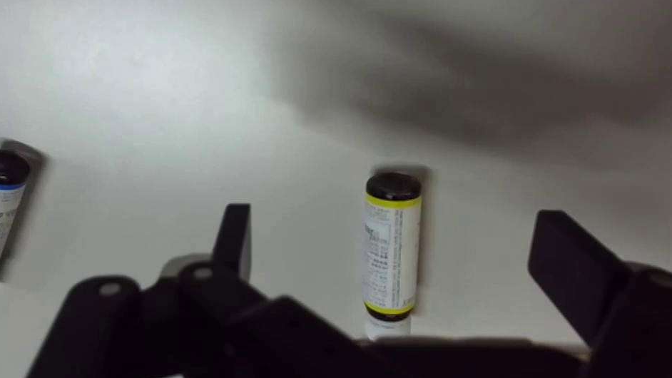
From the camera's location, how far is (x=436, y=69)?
222mm

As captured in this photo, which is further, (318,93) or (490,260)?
(490,260)

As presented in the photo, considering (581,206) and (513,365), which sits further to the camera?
(581,206)

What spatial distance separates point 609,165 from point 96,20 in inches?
9.09

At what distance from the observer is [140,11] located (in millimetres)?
211

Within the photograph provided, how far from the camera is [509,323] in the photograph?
0.273 metres

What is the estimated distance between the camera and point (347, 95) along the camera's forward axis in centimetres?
22.6

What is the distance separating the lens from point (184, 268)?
0.378 feet

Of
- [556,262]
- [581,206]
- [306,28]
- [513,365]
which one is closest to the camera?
[513,365]

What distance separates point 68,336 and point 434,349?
0.215ft

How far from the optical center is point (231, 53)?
0.218 meters

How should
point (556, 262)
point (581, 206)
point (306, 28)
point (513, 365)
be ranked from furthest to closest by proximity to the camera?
1. point (581, 206)
2. point (306, 28)
3. point (556, 262)
4. point (513, 365)

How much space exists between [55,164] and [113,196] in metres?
0.031

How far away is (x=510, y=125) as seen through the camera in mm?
232

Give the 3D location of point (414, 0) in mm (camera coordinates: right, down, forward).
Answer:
(31, -76, 211)

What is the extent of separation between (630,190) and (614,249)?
0.099ft

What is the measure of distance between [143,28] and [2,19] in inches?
2.42

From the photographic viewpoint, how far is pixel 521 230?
0.252m

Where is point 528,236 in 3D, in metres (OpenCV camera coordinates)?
(0.089, 0.022, 0.254)

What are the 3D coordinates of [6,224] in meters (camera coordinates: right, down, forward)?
(-0.154, 0.017, 0.236)

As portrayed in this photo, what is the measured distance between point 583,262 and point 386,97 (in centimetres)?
11.3

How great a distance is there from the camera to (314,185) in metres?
0.243

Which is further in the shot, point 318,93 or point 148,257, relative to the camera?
point 148,257
